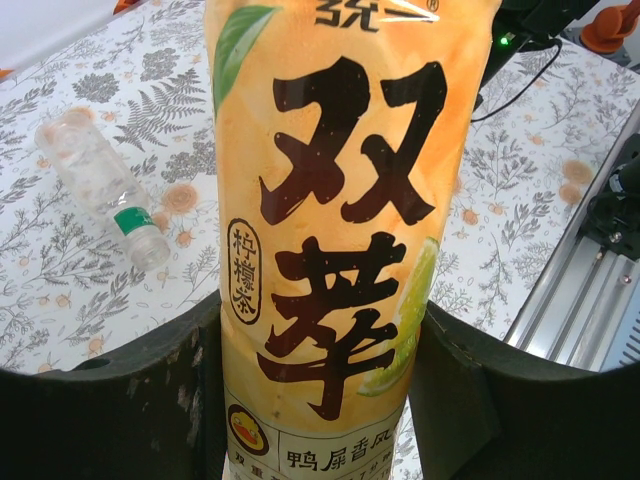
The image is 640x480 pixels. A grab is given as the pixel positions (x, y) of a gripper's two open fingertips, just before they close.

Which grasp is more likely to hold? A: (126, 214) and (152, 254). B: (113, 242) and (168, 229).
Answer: B

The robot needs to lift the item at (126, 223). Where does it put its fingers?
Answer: [[112, 248], [165, 220]]

